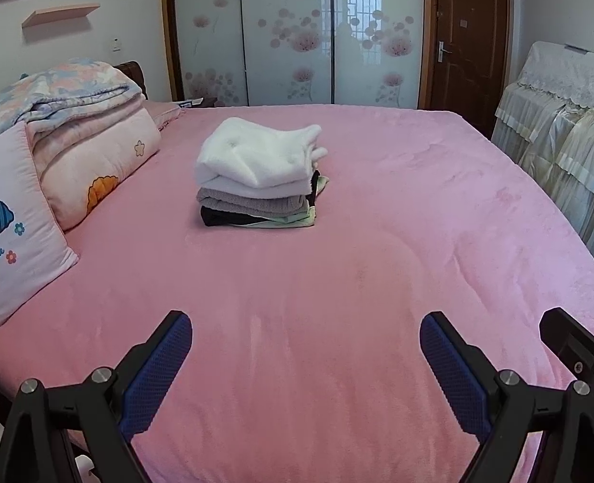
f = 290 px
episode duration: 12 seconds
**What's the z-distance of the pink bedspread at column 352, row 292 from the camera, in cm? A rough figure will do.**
About 48 cm.

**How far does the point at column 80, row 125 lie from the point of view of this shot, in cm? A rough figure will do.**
65 cm or so.

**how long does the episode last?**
the episode lasts 12 seconds.

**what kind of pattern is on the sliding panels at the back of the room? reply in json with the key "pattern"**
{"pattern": "floral"}

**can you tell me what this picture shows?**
it shows a bedroom with a big pink-covered bed, a folded pile of cloth on top, pillows to the left, and dark gripper fingers in the foreground.

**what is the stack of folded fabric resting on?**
the stack of folded fabric is resting on the bed.

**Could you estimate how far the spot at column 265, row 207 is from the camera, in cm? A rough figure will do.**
Roughly 63 cm.

